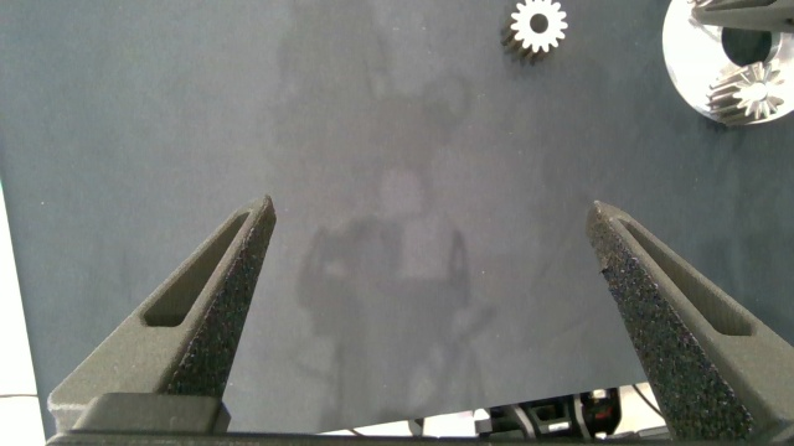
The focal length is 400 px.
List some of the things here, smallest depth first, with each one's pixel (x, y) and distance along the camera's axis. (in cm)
- small metal gear: [748, 94]; 29.7 cm
- small metal gear: [536, 27]; 30.4 cm
- round metal plate: [695, 56]; 32.1 cm

